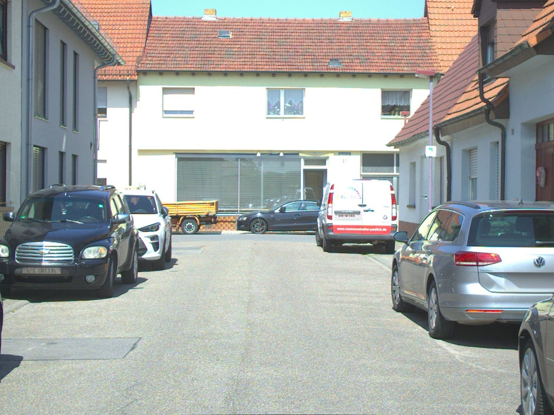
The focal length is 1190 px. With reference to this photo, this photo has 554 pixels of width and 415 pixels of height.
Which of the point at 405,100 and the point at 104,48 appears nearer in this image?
the point at 104,48

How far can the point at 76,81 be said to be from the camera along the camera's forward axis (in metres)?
31.6

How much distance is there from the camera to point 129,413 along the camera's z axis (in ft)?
27.1

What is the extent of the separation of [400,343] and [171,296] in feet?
19.0

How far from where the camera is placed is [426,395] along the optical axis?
9.28 meters

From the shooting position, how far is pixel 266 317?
14468 millimetres

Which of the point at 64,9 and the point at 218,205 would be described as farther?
the point at 218,205

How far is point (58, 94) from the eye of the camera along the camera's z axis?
28.7m

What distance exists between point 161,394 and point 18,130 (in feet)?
51.8

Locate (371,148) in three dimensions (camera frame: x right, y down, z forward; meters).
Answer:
(3.89, -2.42, 48.76)

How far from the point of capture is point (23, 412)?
8425 mm

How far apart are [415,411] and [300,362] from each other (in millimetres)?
2487

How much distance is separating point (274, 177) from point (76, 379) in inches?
1552

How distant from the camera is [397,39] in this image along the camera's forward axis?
51.3 m

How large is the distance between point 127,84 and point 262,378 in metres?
40.0

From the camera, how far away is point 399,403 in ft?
29.0

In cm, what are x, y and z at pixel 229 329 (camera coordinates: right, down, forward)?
(-52, 134, 1321)

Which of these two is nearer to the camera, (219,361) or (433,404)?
(433,404)

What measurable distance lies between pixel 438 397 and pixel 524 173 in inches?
523

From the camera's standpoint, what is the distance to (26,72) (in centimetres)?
2466

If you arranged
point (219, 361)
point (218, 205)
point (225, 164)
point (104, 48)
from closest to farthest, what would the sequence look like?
1. point (219, 361)
2. point (104, 48)
3. point (218, 205)
4. point (225, 164)

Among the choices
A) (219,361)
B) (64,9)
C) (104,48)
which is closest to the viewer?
(219,361)

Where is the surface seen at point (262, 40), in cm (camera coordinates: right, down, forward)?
(-61, -714, 5091)
